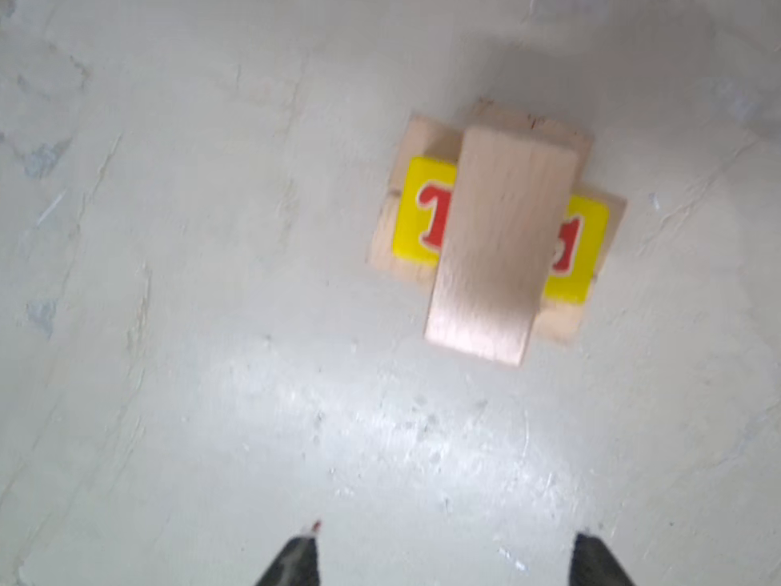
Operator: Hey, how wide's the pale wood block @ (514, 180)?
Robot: ~29 mm
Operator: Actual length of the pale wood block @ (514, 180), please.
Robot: ~58 mm
